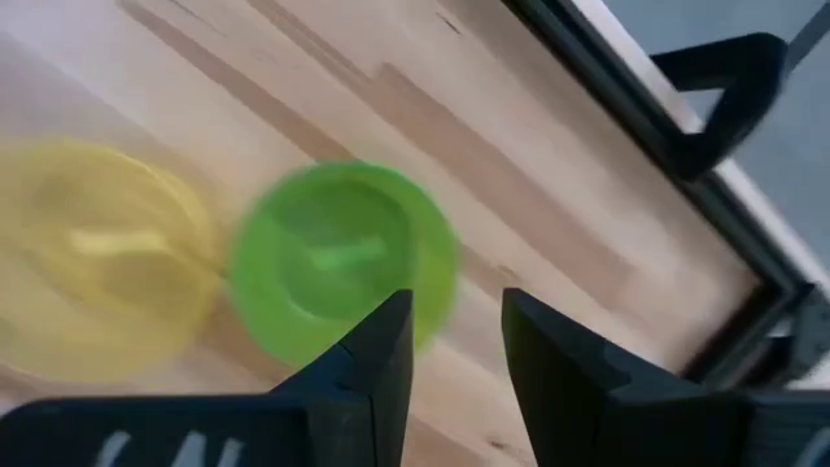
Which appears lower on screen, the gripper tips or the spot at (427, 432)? The spot at (427, 432)
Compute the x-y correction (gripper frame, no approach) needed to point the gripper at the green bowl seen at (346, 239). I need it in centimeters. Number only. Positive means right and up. [-6, -4]
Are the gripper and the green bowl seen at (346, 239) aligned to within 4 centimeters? No
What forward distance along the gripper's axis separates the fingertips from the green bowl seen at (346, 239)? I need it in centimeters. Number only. 15
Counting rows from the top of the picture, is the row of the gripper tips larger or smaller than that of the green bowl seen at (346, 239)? Larger
